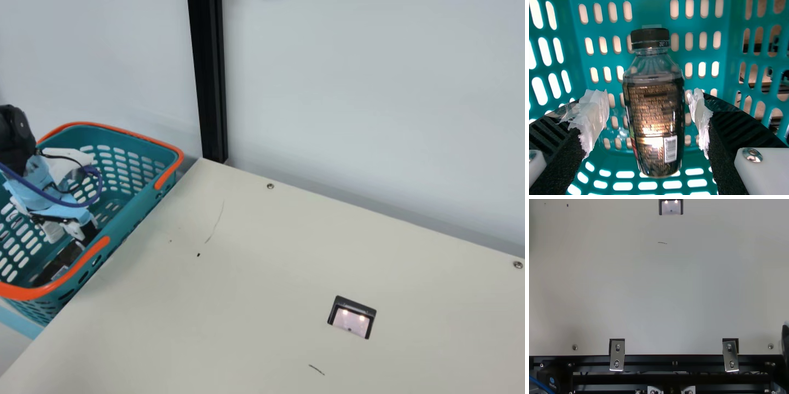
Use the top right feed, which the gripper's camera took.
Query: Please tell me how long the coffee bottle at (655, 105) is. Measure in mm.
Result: 160
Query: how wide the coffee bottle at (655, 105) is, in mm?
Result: 60
